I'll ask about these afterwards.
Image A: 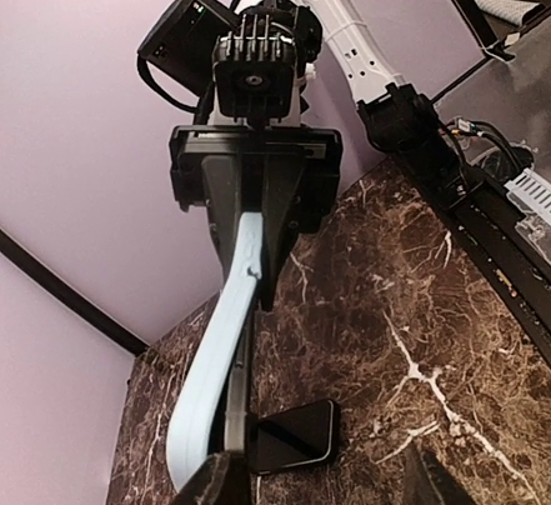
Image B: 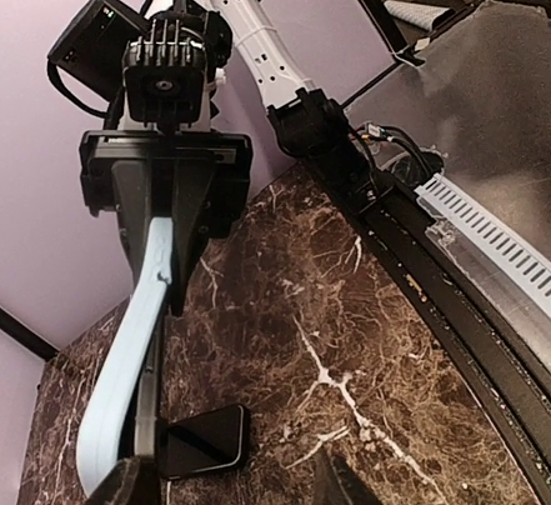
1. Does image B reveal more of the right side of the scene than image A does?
yes
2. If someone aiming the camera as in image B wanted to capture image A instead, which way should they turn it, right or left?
left
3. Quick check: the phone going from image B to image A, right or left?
right
